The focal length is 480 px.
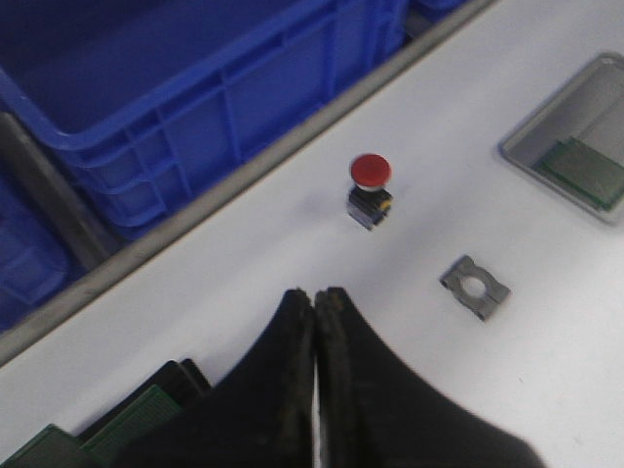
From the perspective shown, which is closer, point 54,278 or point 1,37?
point 54,278

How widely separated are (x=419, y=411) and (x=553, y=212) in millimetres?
492

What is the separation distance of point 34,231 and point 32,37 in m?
0.300

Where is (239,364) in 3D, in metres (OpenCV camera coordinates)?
(-0.012, 0.022, 0.084)

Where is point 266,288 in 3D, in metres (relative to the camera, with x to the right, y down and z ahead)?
(-0.044, 0.053, 0.471)

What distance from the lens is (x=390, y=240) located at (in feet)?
1.607

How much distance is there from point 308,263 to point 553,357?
0.232m

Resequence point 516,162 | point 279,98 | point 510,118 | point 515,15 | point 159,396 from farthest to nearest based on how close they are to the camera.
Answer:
point 515,15 → point 510,118 → point 516,162 → point 279,98 → point 159,396

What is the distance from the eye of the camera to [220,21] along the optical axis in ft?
2.001

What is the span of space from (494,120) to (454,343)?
28.5 cm

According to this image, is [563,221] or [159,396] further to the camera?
[563,221]

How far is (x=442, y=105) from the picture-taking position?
58.6 cm

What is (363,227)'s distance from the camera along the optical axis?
500 mm

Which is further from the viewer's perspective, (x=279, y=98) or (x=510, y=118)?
(x=510, y=118)

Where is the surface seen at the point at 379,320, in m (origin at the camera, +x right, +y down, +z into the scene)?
(0.062, 0.079, 0.448)

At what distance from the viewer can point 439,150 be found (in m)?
0.549

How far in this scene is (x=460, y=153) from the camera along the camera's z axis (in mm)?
546

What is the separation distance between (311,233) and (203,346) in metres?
0.153

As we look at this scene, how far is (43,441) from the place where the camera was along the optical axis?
0.320m

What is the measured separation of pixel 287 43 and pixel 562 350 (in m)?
0.359

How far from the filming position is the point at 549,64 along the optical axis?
24.17 inches

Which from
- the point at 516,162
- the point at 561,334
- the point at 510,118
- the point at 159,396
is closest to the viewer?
the point at 159,396

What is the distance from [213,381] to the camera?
428 mm
